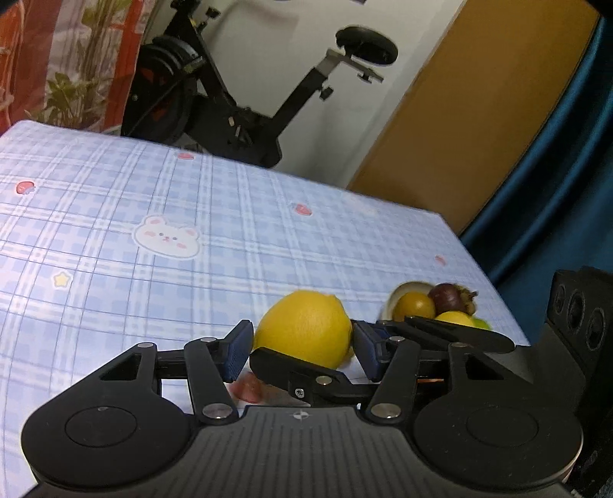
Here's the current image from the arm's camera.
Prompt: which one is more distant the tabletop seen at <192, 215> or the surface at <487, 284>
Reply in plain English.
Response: Given the tabletop seen at <192, 215> and the surface at <487, 284>, the farther one from the lens is the surface at <487, 284>.

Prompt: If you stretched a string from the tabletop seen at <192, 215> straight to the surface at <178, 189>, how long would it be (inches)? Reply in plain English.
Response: A string stretched from the tabletop seen at <192, 215> to the surface at <178, 189> would measure 1.9 in.

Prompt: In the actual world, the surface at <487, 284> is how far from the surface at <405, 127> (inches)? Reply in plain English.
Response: The segment joining the surface at <487, 284> and the surface at <405, 127> has a length of 14.7 in.

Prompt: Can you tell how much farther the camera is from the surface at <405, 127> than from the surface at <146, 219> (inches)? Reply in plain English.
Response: Depth-wise, the surface at <405, 127> exceeds the surface at <146, 219> by 11.9 in.

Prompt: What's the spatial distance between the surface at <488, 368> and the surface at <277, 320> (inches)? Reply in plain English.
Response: The surface at <277, 320> lies at a distance from the surface at <488, 368> of about 4.2 in.

